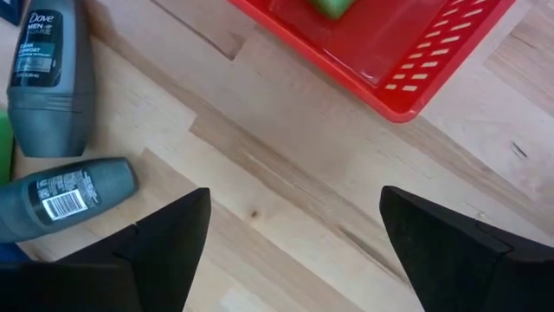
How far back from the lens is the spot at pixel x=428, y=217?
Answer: The spot at pixel x=428, y=217 lies at roughly 3.1 inches from the camera.
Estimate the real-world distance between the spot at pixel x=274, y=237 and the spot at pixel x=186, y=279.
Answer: A straight line from the spot at pixel x=274, y=237 to the spot at pixel x=186, y=279 would be 5.1 inches long.
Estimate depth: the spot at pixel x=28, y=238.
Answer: Measured from the camera, the spot at pixel x=28, y=238 is 7.7 inches away.
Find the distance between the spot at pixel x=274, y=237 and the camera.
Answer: The spot at pixel x=274, y=237 sits 8.2 inches from the camera.
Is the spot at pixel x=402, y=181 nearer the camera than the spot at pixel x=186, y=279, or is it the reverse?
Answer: Of the two, the spot at pixel x=402, y=181 and the spot at pixel x=186, y=279, the one nearest the camera is the spot at pixel x=186, y=279.
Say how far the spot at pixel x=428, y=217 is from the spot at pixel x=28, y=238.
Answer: As the crow flies, the spot at pixel x=428, y=217 to the spot at pixel x=28, y=238 is 9.7 inches.
